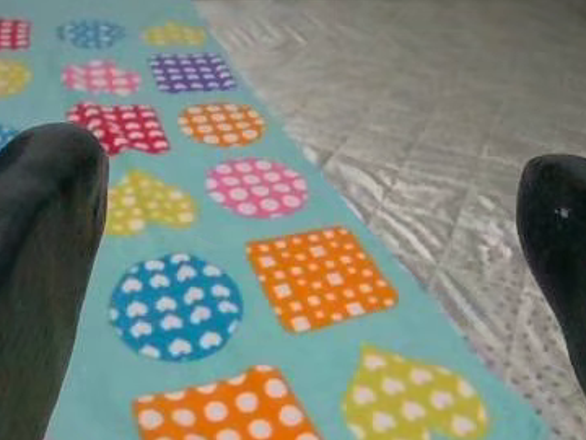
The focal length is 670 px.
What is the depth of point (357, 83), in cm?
117.3
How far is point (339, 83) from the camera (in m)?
1.164
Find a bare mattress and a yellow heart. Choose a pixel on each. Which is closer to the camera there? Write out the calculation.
Bare mattress: pixel (422, 101), depth ≈ 113.6 cm
Yellow heart: pixel (401, 400), depth ≈ 58.1 cm
Comparison: 58.1 < 113.6
Closer to the camera: yellow heart
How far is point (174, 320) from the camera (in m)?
0.634
